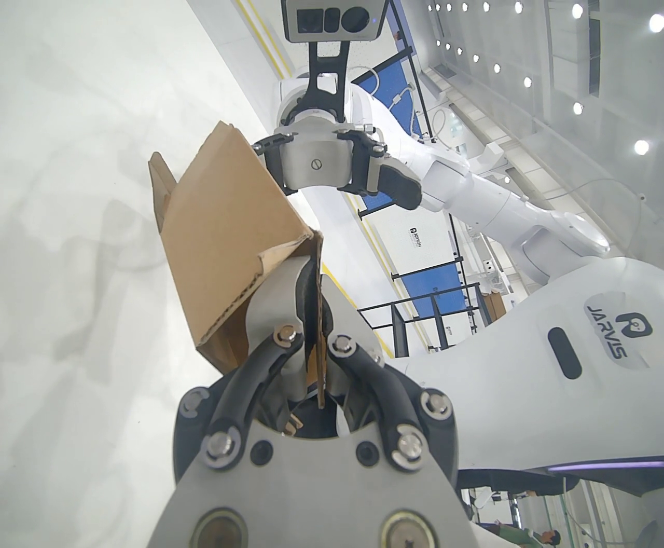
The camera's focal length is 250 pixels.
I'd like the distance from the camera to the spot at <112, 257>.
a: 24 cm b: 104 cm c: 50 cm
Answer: a: 24 cm
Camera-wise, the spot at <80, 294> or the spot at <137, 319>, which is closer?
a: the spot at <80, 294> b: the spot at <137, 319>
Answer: a: the spot at <80, 294>
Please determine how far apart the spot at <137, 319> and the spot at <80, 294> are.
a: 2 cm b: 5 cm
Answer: b: 5 cm
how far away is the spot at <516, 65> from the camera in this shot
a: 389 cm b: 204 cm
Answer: a: 389 cm
